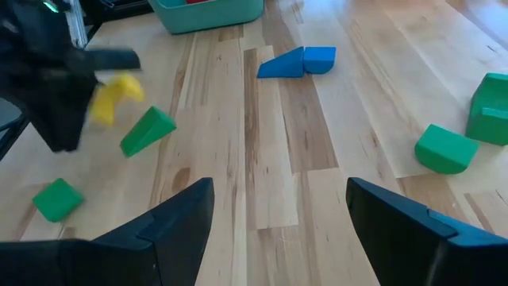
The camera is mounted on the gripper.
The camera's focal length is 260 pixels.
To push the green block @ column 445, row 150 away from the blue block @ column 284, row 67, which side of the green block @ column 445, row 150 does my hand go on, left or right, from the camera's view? Left
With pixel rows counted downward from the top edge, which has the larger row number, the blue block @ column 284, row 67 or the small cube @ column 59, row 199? The small cube
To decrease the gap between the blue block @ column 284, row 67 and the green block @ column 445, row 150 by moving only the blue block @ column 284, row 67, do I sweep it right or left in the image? Right
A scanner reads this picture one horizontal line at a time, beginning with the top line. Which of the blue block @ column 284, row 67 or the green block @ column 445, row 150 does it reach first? The blue block
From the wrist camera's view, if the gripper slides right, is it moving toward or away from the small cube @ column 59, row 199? Away from
